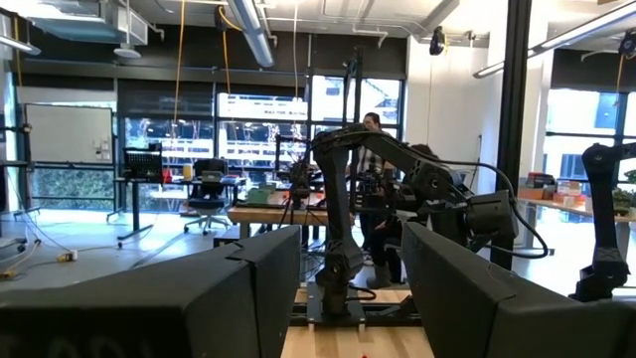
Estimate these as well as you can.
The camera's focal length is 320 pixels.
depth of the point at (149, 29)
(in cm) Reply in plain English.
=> From where the picture was taken, the point at (149, 29) is about 448.5 centimeters away.
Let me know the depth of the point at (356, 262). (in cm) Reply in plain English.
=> From where the picture was taken, the point at (356, 262) is about 69.8 centimeters away.
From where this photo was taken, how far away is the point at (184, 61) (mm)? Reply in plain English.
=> The distance between the lens and the point at (184, 61) is 4545 millimeters.
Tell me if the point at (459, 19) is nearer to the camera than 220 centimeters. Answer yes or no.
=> No
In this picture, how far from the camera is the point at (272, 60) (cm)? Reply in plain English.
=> The distance from the camera to the point at (272, 60) is 452.0 centimeters.
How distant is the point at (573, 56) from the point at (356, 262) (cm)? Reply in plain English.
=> From the point at (356, 262) to the point at (573, 56) it is 577.5 centimeters.
